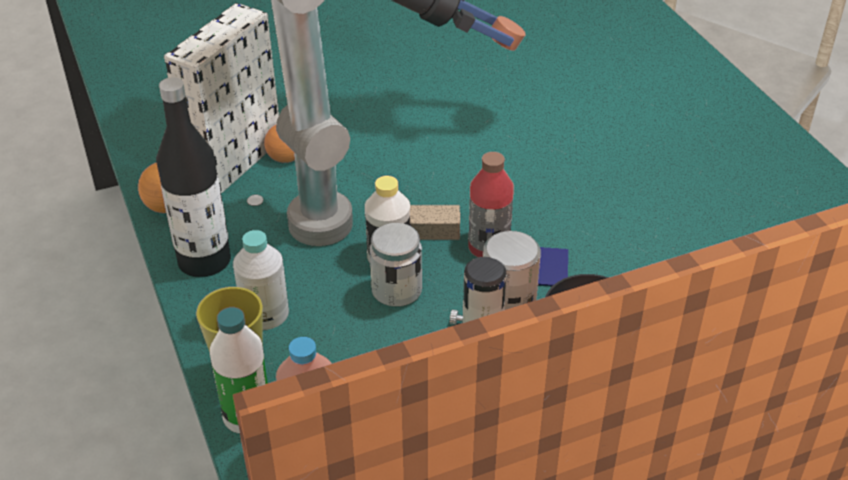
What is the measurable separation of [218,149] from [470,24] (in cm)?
41.5

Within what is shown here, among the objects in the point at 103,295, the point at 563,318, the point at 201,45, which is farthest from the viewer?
the point at 103,295

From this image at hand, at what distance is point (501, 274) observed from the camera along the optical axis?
1392 mm

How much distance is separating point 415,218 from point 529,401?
780 mm

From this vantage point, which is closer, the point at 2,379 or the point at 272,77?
the point at 272,77

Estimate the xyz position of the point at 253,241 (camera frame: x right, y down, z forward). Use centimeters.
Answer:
(-21.7, 0.2, 143.3)

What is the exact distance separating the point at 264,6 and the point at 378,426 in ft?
4.768

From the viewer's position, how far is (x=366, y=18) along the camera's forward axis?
2.084 metres

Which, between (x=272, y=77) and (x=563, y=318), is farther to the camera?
(x=272, y=77)

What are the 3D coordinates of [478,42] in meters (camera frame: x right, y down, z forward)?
(0.098, -0.355, 2.023)

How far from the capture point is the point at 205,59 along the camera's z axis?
5.136 ft

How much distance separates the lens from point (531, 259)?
1.446 meters

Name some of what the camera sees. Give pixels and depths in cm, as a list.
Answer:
- jar (396, 264): 148.0 cm

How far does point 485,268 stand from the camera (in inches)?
55.10

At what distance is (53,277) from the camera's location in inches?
105.72

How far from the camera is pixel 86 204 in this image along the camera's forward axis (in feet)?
9.454

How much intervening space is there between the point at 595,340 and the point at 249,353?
564 millimetres

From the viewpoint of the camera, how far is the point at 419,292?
1541mm
